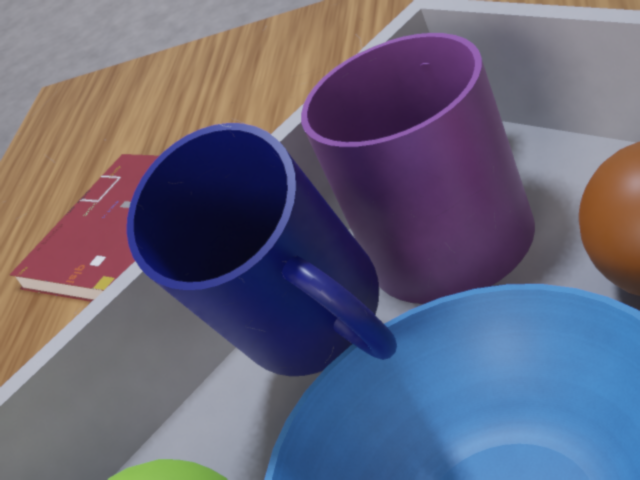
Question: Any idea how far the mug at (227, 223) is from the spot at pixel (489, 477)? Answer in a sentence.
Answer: It's about 15.2 cm.

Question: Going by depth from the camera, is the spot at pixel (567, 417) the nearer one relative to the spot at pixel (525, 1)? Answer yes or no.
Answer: Yes

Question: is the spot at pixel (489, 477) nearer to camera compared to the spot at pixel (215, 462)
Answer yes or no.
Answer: Yes

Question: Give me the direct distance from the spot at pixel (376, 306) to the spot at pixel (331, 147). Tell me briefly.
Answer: Approximately 7.1 cm.

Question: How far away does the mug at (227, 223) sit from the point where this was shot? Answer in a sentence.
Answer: The camera is 44.8 cm from the mug at (227, 223).

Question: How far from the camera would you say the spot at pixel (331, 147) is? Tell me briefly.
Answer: 44.9 cm, roughly.

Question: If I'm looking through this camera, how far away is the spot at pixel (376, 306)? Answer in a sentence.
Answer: That's 44.5 cm.

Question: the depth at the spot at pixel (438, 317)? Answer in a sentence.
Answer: I'd estimate 42.3 cm.

